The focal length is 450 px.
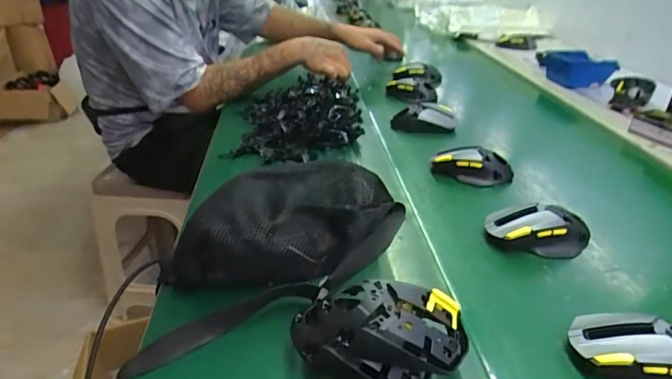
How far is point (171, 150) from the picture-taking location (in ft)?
3.542

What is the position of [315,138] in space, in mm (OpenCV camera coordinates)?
(-34, -84, 739)

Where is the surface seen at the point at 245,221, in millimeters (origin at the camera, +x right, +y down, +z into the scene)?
(-89, 32, 445)

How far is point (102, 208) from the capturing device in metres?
1.173

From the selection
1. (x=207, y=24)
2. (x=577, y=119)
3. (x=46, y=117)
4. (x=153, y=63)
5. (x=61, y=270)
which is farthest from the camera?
(x=46, y=117)

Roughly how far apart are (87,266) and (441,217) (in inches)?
55.85

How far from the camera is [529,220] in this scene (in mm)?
501

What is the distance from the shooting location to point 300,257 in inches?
17.97

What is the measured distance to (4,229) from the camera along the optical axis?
6.063 ft

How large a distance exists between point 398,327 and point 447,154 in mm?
369

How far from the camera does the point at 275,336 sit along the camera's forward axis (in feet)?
1.343

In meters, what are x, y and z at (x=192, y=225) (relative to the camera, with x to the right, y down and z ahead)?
(-0.142, 0.036, 0.445)

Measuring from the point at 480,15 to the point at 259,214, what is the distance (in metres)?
1.210

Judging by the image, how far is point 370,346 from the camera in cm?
34.2

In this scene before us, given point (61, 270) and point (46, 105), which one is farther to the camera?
point (46, 105)

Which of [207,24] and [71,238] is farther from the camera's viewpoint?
[71,238]

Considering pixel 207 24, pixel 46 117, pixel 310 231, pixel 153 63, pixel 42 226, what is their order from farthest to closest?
pixel 46 117, pixel 42 226, pixel 207 24, pixel 153 63, pixel 310 231

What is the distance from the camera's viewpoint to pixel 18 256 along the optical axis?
5.706 ft

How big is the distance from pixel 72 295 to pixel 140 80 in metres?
0.907

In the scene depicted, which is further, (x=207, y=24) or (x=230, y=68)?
(x=207, y=24)

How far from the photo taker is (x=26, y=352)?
4.014 feet

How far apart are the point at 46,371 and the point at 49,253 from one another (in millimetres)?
701

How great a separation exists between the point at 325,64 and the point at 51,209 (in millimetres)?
1609
